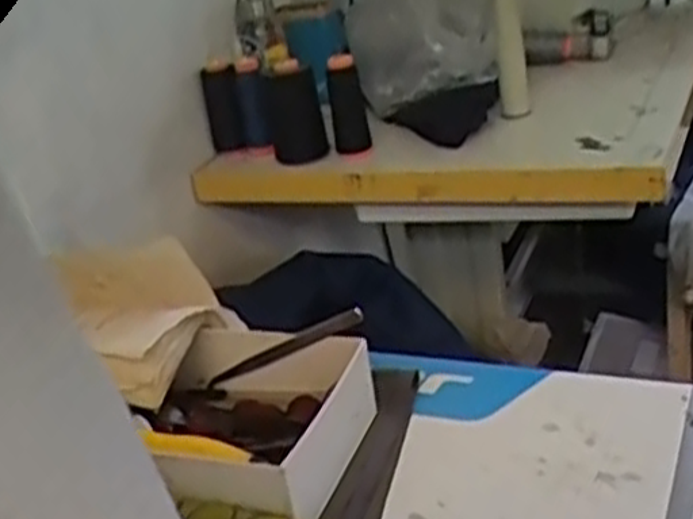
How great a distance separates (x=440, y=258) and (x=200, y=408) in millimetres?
720

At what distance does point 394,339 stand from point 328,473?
2.262 feet

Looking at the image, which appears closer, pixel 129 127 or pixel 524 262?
pixel 129 127

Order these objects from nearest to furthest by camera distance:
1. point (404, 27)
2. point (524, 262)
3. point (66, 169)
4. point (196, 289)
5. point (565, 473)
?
point (565, 473) → point (196, 289) → point (66, 169) → point (404, 27) → point (524, 262)

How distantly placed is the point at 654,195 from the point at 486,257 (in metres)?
0.392

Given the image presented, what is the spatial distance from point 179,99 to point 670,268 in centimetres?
77.3

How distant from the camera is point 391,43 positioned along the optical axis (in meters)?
1.076

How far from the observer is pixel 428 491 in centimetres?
55.6

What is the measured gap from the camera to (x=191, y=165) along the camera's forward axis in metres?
1.110

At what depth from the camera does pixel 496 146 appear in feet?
3.466

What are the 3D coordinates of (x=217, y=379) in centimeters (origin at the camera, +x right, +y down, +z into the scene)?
(-8.8, 8.2, 65.4)

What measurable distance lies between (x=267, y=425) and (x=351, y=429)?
51 mm

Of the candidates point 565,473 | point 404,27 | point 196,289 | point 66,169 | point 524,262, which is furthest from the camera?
point 524,262

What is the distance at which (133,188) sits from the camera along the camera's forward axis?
3.325 feet

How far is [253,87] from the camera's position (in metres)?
1.070

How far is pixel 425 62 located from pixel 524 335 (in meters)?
0.394

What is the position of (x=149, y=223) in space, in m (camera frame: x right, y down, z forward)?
(-0.213, -0.039, 1.036)

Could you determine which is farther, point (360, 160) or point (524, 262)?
point (524, 262)

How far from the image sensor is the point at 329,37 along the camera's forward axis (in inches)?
45.26

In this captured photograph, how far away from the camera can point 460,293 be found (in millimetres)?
1282

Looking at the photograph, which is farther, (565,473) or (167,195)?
(167,195)

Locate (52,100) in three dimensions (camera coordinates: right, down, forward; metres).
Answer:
(-0.273, -0.148, 0.889)

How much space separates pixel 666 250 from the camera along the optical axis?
137.7cm
